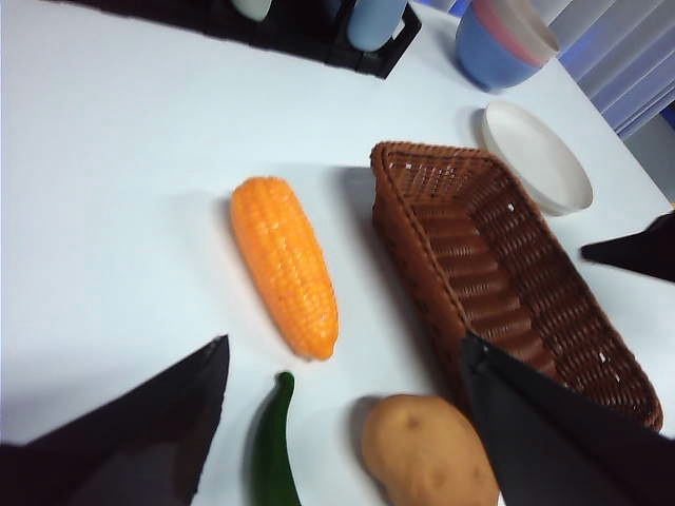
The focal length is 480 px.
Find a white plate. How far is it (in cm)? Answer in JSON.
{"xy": [535, 157], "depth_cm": 71.4}
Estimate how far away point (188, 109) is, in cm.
41.7
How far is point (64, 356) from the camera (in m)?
0.262
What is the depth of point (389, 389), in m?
0.359
